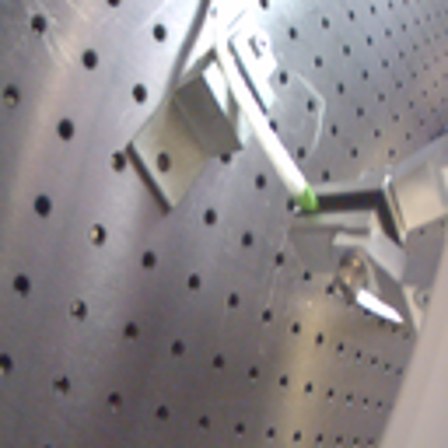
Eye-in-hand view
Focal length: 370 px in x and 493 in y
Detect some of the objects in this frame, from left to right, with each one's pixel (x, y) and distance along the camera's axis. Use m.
metal angle bracket: [201, 120], 0.160 m
white rod with green tip: [299, 187], 0.127 m

